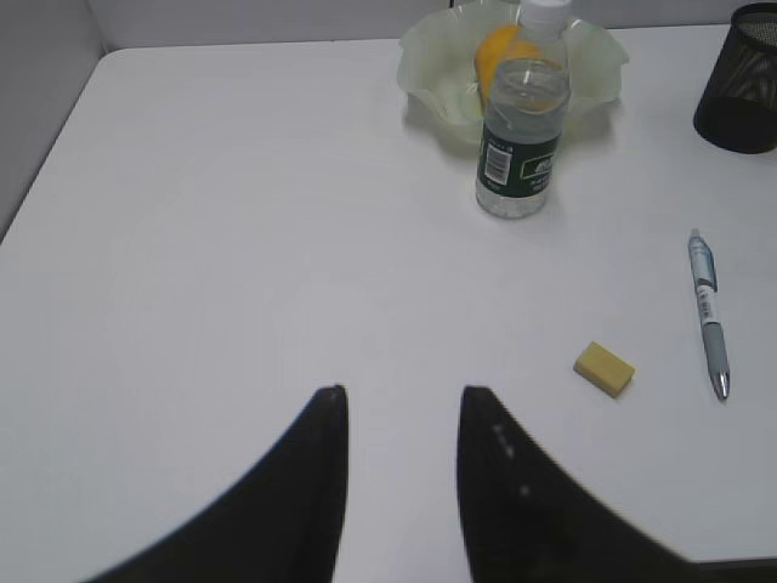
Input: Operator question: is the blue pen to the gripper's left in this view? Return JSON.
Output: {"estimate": false}
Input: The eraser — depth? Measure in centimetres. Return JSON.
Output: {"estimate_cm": 38.5}
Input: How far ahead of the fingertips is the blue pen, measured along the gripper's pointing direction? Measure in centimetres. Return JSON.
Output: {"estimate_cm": 27.5}
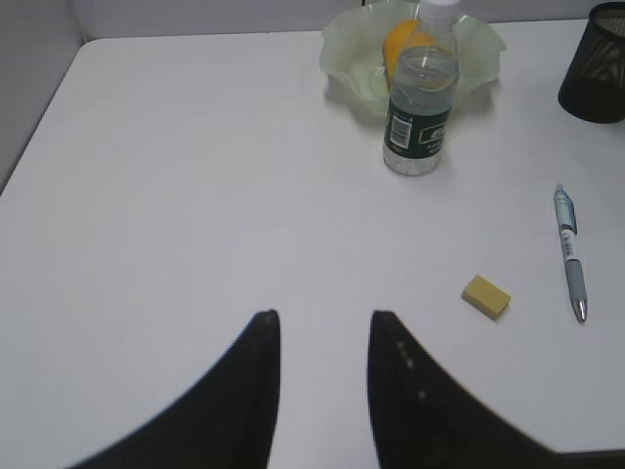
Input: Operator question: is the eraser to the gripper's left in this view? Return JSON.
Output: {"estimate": false}
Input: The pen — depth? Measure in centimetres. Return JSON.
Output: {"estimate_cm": 41.2}
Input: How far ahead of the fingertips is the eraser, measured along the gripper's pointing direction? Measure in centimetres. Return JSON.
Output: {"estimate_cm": 23.9}
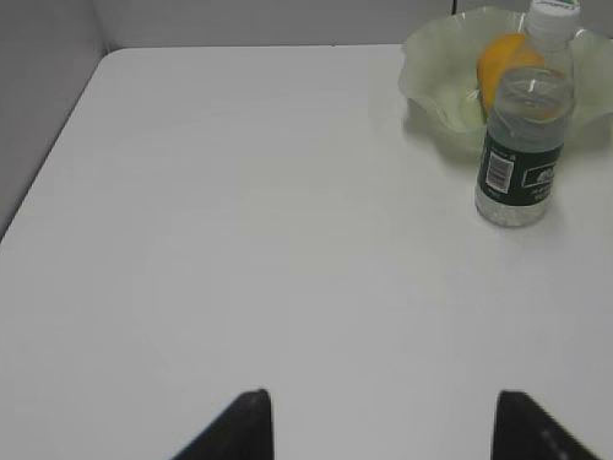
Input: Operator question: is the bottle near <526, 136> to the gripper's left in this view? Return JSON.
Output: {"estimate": false}
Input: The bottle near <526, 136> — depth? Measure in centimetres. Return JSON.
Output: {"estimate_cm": 42.4}
